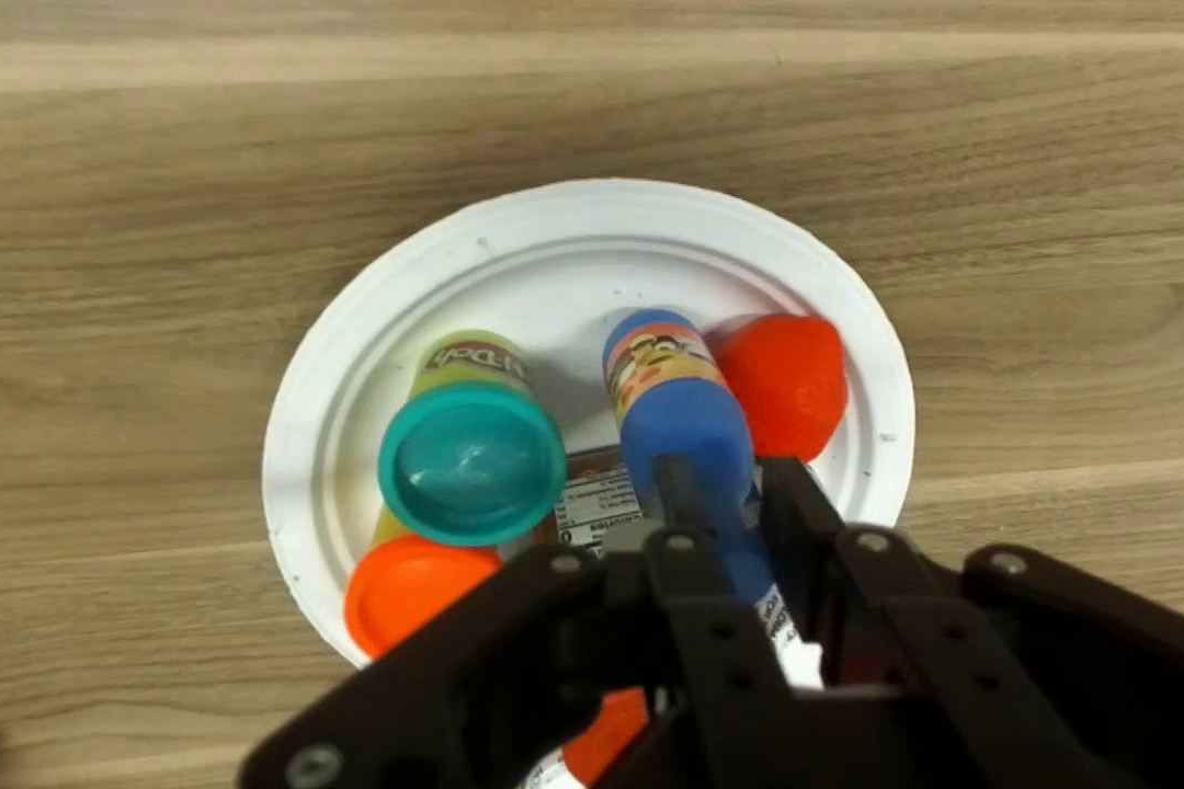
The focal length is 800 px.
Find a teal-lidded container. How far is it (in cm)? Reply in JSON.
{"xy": [473, 458], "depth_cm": 21.7}
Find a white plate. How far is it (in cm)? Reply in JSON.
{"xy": [569, 253], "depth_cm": 24.4}
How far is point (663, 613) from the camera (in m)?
0.102
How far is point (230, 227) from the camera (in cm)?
23.2
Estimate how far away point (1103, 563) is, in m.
0.348
